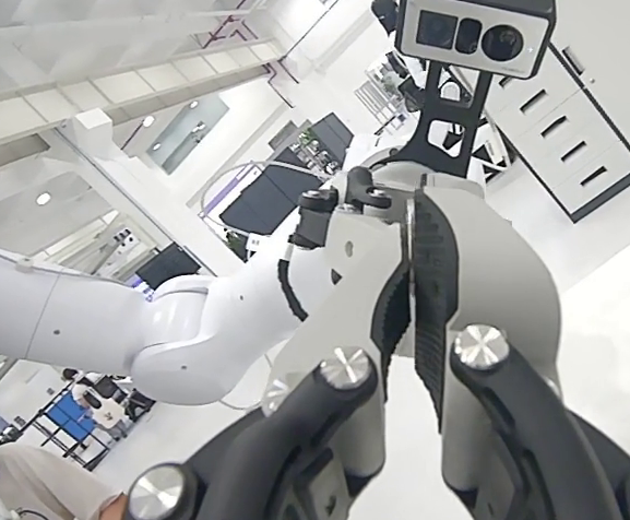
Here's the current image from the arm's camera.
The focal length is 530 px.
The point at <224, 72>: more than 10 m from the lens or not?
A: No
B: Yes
A

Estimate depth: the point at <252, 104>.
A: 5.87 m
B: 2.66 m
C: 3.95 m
A

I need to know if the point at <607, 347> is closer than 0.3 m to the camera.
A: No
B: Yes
A

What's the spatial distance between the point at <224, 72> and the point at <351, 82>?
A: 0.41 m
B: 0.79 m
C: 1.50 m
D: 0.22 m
C

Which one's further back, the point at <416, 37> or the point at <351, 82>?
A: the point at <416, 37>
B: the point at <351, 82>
B

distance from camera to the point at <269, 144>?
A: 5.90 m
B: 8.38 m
A

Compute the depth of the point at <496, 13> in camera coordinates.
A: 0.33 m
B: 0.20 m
B

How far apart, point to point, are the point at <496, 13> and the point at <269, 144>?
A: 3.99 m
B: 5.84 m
B

